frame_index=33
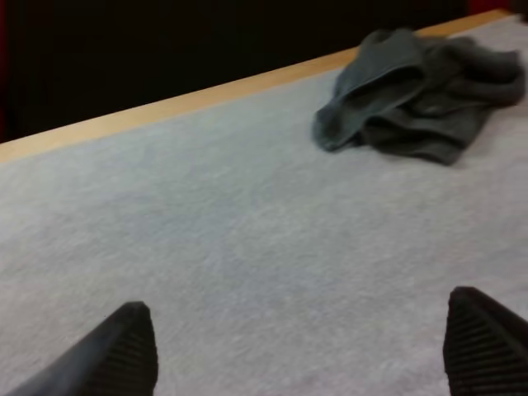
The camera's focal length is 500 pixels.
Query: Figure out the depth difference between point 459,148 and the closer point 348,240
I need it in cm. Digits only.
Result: 7
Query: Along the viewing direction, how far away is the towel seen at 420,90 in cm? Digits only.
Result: 57
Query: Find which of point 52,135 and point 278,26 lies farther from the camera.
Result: point 278,26
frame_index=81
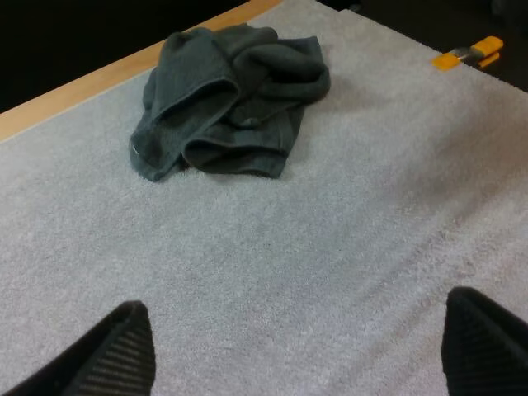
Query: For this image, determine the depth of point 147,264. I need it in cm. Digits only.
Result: 47
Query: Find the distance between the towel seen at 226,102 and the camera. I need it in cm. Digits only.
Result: 56
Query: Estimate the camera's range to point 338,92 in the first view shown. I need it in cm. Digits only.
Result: 64
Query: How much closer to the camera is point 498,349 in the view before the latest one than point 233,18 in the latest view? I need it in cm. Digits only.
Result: 68
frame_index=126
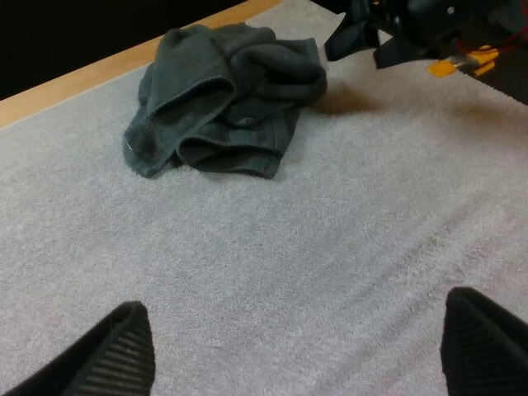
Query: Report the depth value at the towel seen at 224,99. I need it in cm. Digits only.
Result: 56
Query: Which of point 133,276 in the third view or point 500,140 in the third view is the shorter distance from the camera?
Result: point 133,276 in the third view
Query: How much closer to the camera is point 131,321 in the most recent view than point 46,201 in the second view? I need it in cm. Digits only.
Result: 43
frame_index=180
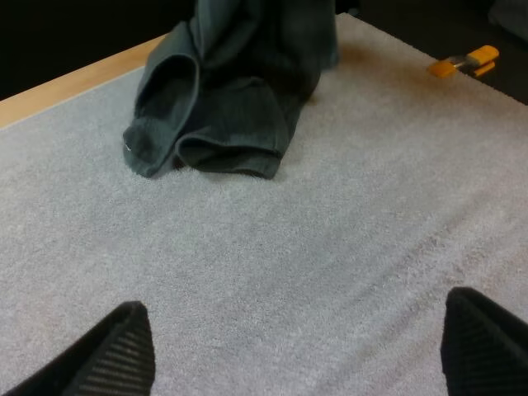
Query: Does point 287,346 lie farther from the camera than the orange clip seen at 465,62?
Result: no
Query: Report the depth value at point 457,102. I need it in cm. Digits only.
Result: 64
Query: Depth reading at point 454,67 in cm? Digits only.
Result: 69
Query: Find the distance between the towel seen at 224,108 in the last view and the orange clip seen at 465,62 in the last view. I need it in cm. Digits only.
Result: 37
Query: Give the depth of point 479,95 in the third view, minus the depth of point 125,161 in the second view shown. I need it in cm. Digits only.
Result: 9
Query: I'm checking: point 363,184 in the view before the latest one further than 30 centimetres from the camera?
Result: yes
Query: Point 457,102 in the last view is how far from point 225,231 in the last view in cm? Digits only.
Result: 36
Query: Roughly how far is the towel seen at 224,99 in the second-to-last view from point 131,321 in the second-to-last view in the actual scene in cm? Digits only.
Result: 48
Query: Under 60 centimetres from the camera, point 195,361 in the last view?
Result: yes
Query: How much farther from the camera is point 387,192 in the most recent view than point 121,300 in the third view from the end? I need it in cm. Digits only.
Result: 9
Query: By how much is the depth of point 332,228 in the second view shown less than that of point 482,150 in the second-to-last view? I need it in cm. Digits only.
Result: 9
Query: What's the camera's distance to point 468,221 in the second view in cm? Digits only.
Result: 50
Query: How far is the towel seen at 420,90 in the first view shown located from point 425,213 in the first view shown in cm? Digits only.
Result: 16
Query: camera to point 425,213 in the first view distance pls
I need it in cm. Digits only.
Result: 49
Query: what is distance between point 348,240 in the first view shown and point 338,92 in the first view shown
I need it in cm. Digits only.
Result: 25
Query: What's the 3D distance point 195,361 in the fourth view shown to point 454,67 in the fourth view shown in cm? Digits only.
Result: 53
